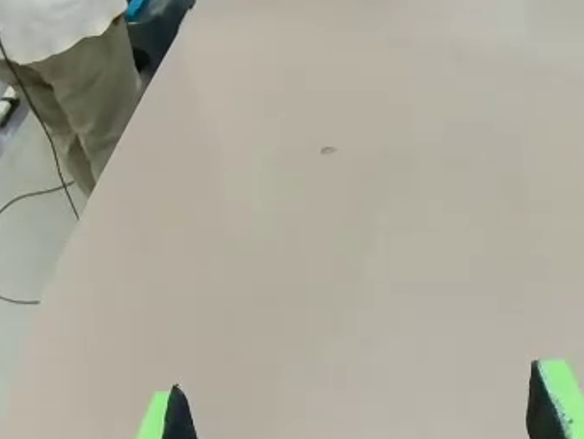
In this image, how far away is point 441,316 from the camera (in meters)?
0.527

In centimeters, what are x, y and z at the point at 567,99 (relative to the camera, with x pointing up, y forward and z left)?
(13.4, 64.5, -31.2)

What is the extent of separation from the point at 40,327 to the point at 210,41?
0.408 metres

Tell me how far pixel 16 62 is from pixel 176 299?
589mm

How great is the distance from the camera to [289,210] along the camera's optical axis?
1.984 ft

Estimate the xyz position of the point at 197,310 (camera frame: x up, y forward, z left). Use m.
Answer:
(-0.082, 0.557, 0.086)

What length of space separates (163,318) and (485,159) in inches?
14.01

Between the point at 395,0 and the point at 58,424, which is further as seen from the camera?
the point at 395,0

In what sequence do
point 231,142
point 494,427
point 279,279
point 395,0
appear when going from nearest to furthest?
point 494,427, point 279,279, point 231,142, point 395,0

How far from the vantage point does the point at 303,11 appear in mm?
773

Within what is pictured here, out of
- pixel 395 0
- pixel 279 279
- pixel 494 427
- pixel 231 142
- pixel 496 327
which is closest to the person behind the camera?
pixel 494 427

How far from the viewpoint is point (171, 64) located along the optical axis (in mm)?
744

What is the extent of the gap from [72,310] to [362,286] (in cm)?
27.7

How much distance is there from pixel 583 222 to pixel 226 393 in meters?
0.372

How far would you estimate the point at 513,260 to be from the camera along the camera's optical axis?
1.799 feet

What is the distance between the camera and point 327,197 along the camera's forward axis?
0.608m

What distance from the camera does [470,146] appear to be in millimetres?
624

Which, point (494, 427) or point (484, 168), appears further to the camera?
point (484, 168)

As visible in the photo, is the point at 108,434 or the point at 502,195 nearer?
the point at 108,434

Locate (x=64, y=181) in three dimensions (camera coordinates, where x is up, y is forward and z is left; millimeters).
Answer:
(111, 1778, 685)

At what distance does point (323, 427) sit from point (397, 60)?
43.0 cm

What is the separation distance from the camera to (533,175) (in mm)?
596

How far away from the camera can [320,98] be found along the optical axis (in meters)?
0.683
